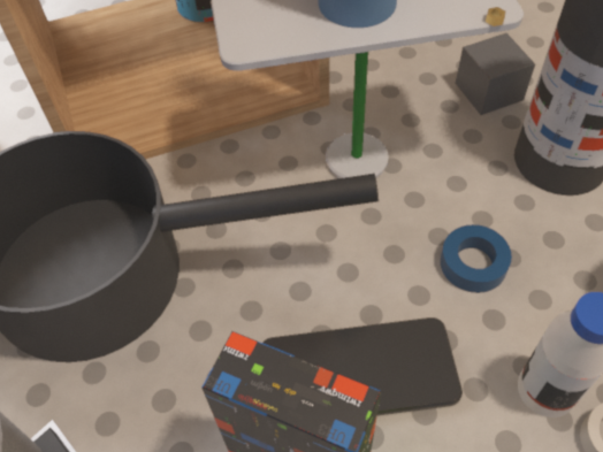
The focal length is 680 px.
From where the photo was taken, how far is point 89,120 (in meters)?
0.69

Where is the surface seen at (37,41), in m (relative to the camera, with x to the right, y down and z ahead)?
(-0.239, -0.166, 0.611)

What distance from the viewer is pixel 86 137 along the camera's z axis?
0.57m

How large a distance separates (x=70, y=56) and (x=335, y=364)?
0.46 m

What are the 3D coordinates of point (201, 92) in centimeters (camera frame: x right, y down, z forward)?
(-10.5, -14.0, 71.0)

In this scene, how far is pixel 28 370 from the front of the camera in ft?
1.82

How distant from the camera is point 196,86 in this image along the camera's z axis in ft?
2.35

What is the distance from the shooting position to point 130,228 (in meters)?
0.62

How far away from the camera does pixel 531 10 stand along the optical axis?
2.566ft

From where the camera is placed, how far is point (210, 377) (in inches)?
14.69

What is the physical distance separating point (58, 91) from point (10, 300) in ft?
0.67

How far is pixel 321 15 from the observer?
509 millimetres

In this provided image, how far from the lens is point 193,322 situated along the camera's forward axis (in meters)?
0.57

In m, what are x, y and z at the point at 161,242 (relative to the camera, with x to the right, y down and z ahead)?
(-0.110, 0.013, 0.533)
